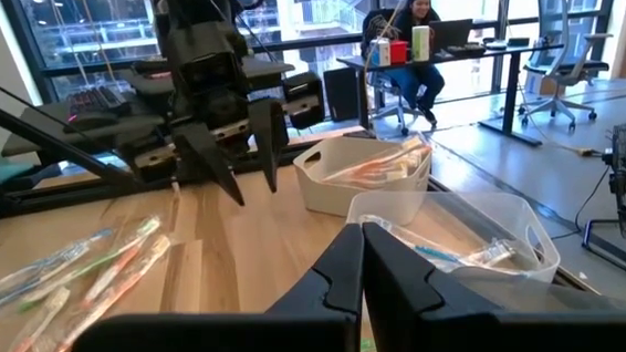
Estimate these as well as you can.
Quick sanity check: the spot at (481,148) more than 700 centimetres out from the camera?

No.

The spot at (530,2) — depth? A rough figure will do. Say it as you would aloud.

Three hundred ninety centimetres.

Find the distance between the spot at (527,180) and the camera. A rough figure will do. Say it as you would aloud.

Two hundred thirty-four centimetres.

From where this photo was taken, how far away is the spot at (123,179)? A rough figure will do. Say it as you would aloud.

Seventy-one centimetres.

